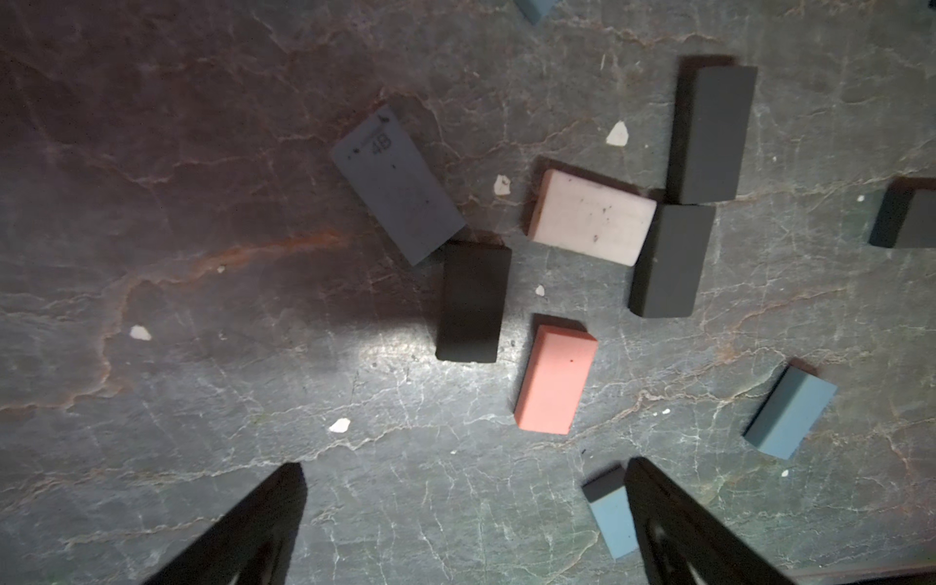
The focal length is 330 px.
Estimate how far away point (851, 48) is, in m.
0.131
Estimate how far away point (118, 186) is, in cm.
10.7
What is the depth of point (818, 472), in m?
0.199
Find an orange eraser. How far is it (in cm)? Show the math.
Location: (563, 348)
Edges: (540, 431), (570, 329)
Size in the image = √((570 - 540)² + (431 - 329)²) = 106 px
Real size ≈ 4.6 cm
Distance from the camera = focal length × real size / size in the image = 330 × 4.6 / 106 = 14.3 cm
